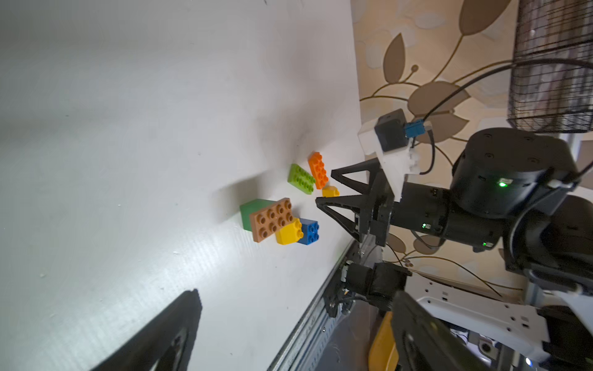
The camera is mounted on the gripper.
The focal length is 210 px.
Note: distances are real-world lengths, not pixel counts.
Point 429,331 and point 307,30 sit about 426 millimeters from each other.
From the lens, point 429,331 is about 69 millimeters away.
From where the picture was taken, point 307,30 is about 367 millimeters away.
